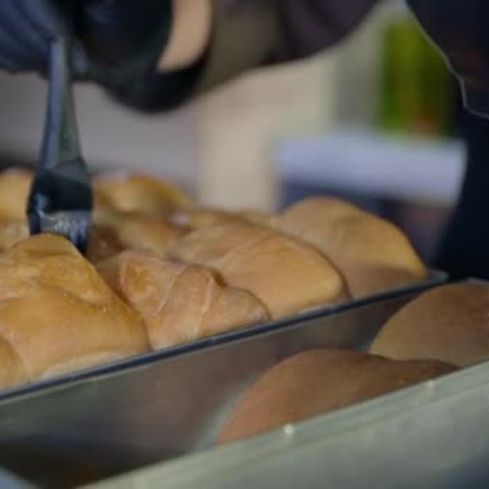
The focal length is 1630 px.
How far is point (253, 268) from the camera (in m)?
0.872
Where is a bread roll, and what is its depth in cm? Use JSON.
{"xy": [320, 388], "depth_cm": 76.6}
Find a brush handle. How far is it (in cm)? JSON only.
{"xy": [60, 109], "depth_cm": 88.2}
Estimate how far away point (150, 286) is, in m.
0.839
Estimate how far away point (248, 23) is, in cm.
116.8
